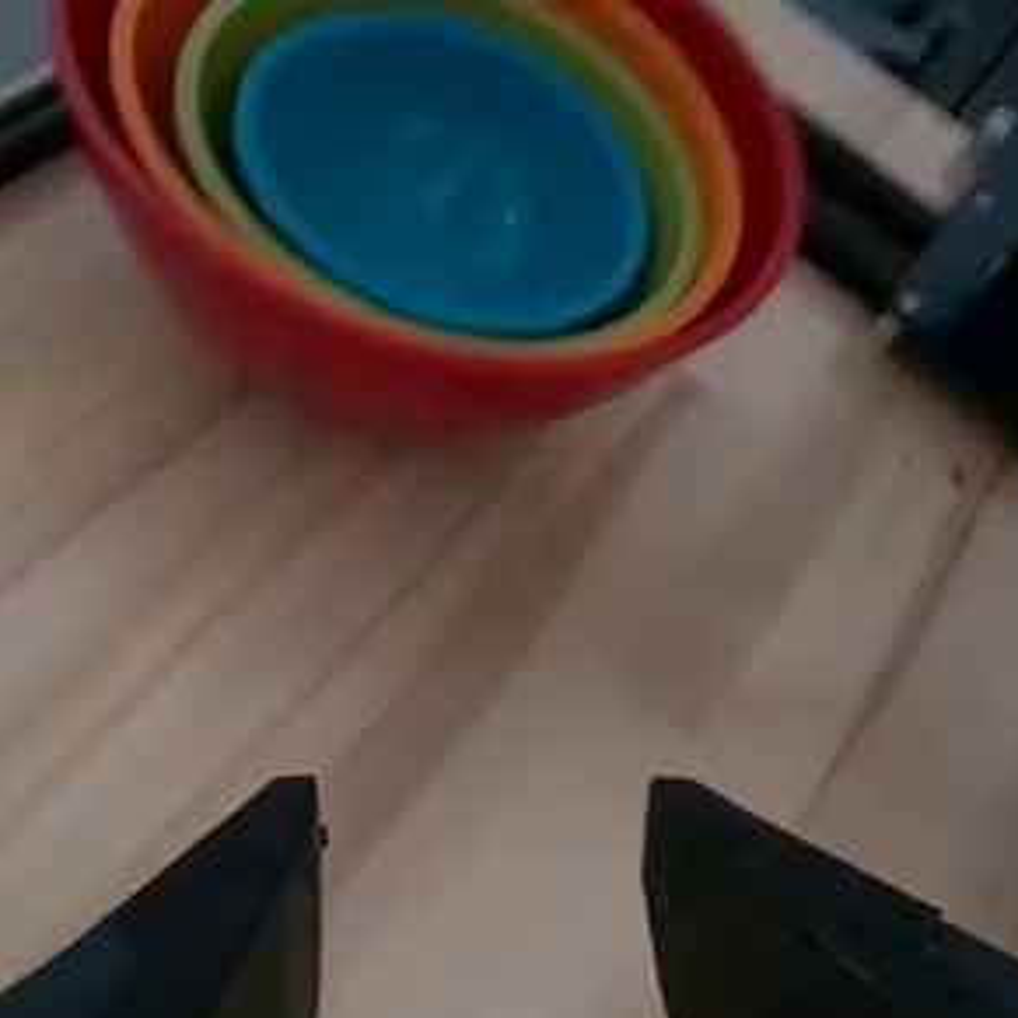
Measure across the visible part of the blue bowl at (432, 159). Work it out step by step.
Actual span ≈ 15.4 cm
Edges: (242, 80), (643, 265)
Span in pixels = √((643 − 242)² + (265 − 80)²) = 442 px
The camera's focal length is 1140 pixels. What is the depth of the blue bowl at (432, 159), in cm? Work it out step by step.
Depth = focal length × actual span / span in pixels = 1140 × 15.4 / 442 = 39.7 cm
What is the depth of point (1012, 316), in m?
0.516
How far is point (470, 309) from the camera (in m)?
0.368
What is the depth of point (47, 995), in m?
0.064
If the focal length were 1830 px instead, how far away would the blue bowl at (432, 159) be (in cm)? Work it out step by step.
Depth = focal length × actual span / span in pixels = 1830 × 15.4 / 442 = 63.8 cm
